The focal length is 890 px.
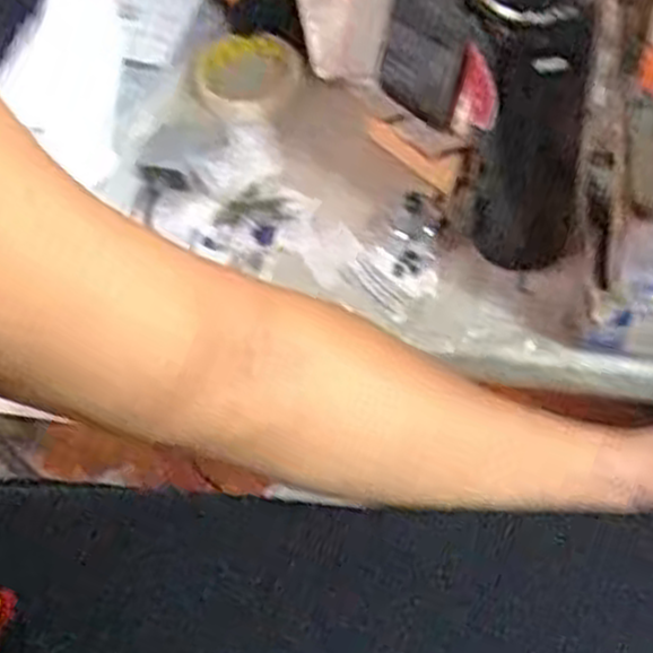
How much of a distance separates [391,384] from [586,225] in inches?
12.85

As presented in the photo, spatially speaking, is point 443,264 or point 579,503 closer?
point 579,503

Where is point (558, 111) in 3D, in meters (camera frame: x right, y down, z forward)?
(0.175, -0.157, 0.678)

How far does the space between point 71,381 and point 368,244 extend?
0.446 m

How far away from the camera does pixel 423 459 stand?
47.9 cm

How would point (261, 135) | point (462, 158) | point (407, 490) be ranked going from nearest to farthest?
point (407, 490) → point (462, 158) → point (261, 135)

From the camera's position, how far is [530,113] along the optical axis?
698 mm

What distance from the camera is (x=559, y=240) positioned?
0.752 m

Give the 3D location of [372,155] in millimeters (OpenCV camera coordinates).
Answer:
(46, -149, 841)

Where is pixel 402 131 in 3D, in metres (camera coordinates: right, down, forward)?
(0.069, -0.160, 0.790)

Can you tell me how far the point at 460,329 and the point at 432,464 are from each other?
25.1 centimetres

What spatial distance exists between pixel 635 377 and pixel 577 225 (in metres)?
0.135

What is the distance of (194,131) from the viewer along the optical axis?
2.919 feet

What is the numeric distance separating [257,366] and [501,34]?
319 millimetres

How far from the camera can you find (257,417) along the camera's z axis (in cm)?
43.4

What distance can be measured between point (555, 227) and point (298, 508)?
366 millimetres

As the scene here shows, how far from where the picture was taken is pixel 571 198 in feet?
2.369

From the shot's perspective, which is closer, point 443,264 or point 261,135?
point 443,264

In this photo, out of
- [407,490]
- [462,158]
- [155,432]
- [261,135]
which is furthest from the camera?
[261,135]

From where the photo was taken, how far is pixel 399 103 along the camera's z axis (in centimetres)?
80.1

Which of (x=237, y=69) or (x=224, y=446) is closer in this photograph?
(x=224, y=446)

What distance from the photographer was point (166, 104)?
35.82 inches

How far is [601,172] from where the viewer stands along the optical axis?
2.272ft
